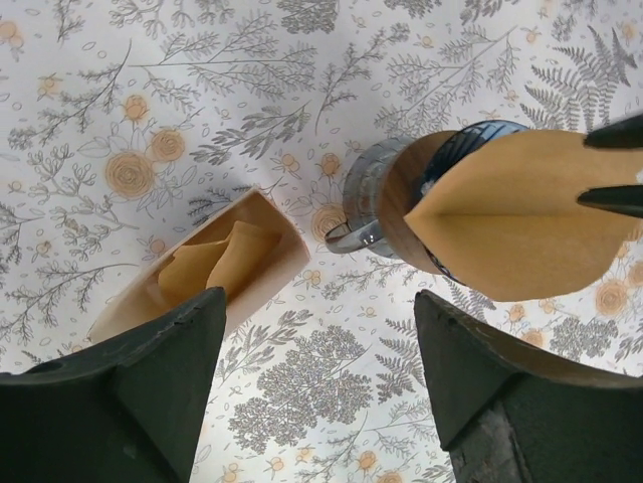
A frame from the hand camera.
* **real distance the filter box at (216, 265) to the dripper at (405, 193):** 131 mm
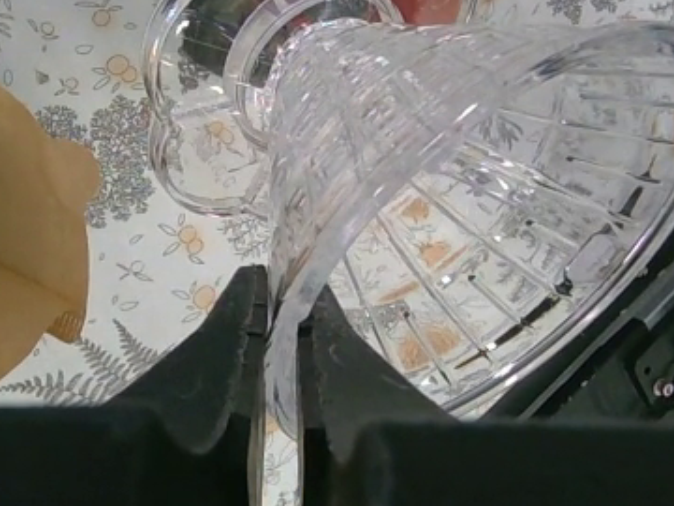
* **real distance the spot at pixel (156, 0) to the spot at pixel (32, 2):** 60 mm
